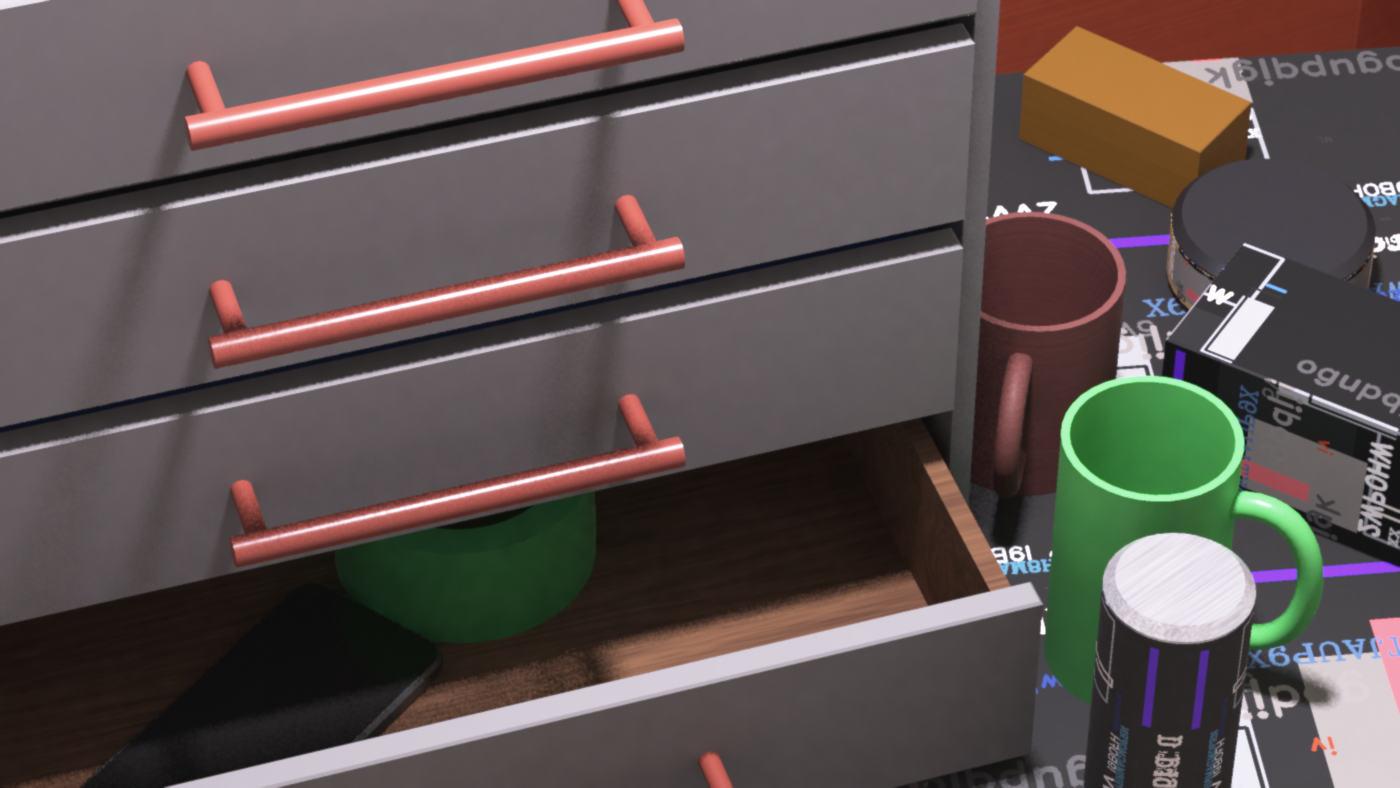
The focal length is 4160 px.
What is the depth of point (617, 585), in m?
1.61
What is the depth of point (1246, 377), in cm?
161.6
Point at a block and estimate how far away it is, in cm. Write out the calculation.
Location: (1130, 116)
Edge pixels: (1024, 73), (1229, 162)
Size in pixels = √((1229 − 1024)² + (162 − 73)²) = 223 px
Physical size ≈ 9.6 cm
Depth = focal length × physical size ÷ size in pixels = 4160 × 9.6 ÷ 223 = 179.1 cm
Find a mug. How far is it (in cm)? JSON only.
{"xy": [1153, 458], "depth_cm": 157.2}
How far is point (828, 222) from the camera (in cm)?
146.4
